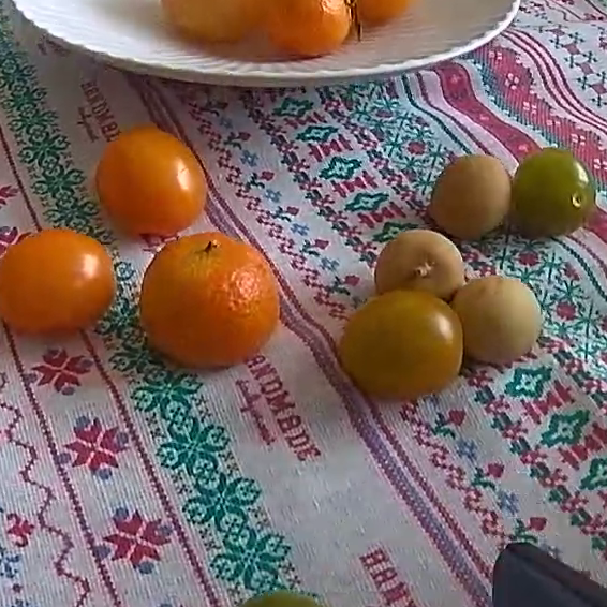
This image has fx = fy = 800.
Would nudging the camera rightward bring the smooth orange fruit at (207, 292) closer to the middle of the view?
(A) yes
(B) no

B

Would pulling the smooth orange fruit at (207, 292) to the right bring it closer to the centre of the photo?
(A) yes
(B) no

A

